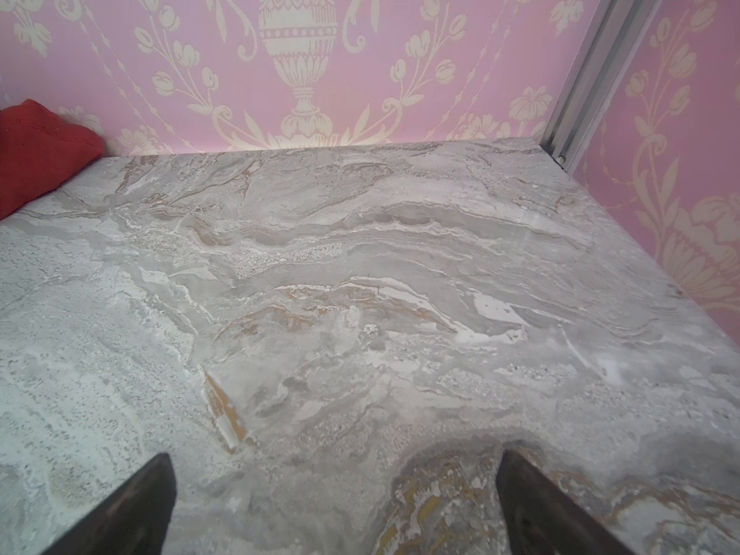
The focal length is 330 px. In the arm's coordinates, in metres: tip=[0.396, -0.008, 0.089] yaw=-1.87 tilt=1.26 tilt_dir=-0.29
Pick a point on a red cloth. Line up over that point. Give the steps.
Red cloth: at (37, 150)
Where the gripper would land: (334, 532)
Gap right in the image ≈ -0.294 m
Gap up in the image ≈ 0.292 m
Image right, in the arm's axes = (cos(yaw), sin(yaw)) = (cos(-1.87), sin(-1.87)) = (-0.295, -0.956)
Image up, in the arm's axes = (-sin(yaw), cos(yaw)) = (0.956, -0.295)
Move = gap right × image right + gap up × image up = -0.294 × (-0.295, -0.956) + 0.292 × (0.956, -0.295) = (0.366, 0.195) m
Target = tip + move = (0.396, -0.008) + (0.366, 0.195) = (0.762, 0.187) m
Length of the move = √(0.366² + 0.195²) = 0.415 m
Lined up to begin with (within 0.02 m)? 0.415 ≥ 0.02, so no
